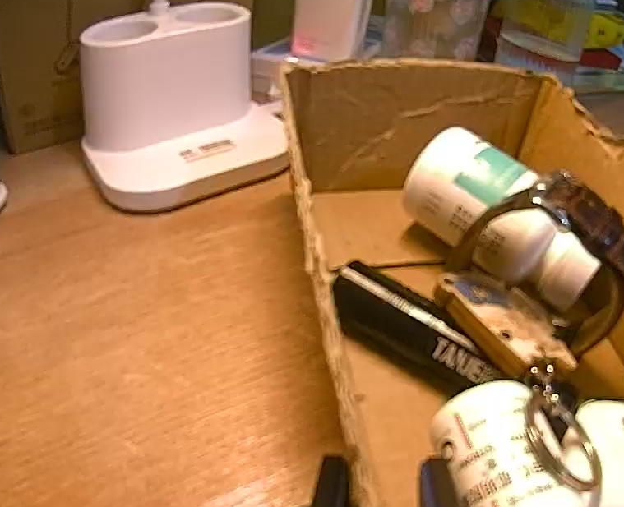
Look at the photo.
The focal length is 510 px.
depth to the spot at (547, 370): 0.13 meters.
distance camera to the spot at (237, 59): 0.26 meters.
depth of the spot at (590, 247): 0.12 meters.
